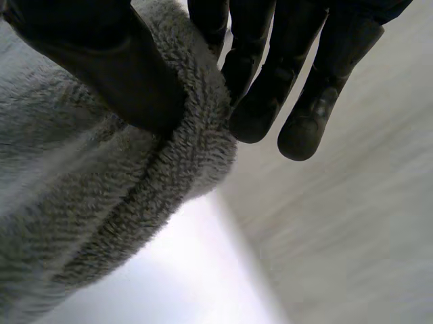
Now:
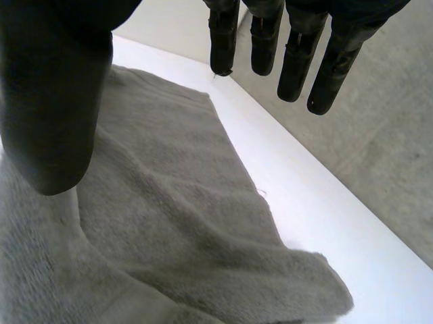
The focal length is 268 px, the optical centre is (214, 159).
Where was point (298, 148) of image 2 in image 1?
[213, 202]
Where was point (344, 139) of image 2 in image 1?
[255, 204]
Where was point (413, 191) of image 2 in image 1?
[300, 269]
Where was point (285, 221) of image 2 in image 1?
[162, 284]
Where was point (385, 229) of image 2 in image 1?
[269, 301]
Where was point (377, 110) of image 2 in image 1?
[288, 186]
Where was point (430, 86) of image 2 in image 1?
[331, 178]
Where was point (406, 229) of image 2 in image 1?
[287, 304]
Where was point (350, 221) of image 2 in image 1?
[235, 290]
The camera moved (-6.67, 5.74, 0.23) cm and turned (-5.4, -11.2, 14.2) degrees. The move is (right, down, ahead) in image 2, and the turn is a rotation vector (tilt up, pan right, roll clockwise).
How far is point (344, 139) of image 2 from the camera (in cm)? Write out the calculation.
Same point in image 1: (255, 204)
Lens distortion: small
Without the rotation = (255, 204) rotated by (5.4, 11.2, -14.2) degrees = (317, 162)
Shift in x = 317 - 344 = -27 px
Pixels from centre = 317 - 214 = 103 px
Depth = (focal length * move right - pixels from centre * move ahead) / shift = (268 * (-6.67) - 103 * 0.23) / (-27) = (-1787.56 - 23.69) / (-27) = -1811.25 / (-27) = 67.1 cm
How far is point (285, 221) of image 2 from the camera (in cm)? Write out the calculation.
Same point in image 1: (162, 284)
Lens distortion: small
Without the rotation = (162, 284) rotated by (5.4, 11.2, -14.2) degrees = (243, 256)
Shift in x = 243 - 285 = -42 px
Pixels from centre = 243 - 214 = 29 px
Depth = (focal length * move right - pixels from centre * move ahead) / shift = (268 * (-6.67) - 29 * 0.23) / (-42) = (-1787.56 - 6.67) / (-42) = -1794.23 / (-42) = 42.7 cm
